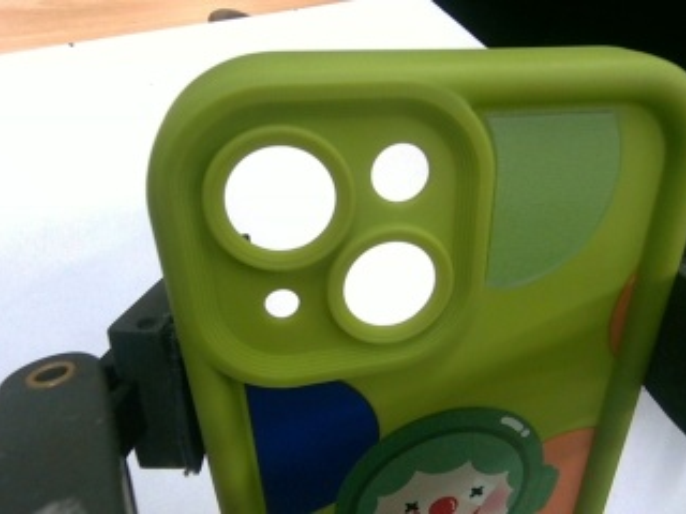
Need the closer of the spot at pixel (x=513, y=279) and the spot at pixel (x=26, y=163) to the camera. Reply in plain English.
Answer: It's the spot at pixel (x=513, y=279).
Between the spot at pixel (x=116, y=258) and the spot at pixel (x=575, y=294), which is nearer the lens? Reply in plain English.
Answer: The spot at pixel (x=575, y=294).
Estimate the distance from the camera to the spot at pixel (x=637, y=142). Reply in plain English.
Answer: 0.058 metres or so.
depth from camera for the spot at pixel (x=457, y=378)
Reply in plain English.
Answer: Approximately 0.068 metres.
How far would I have to move to get from the spot at pixel (x=637, y=142) to the spot at pixel (x=575, y=294) in a straight line? Reply in plain English.
Answer: The distance is about 0.022 metres.
Estimate depth: the spot at pixel (x=682, y=225). Reply in plain English.
Answer: It's 0.063 metres away.
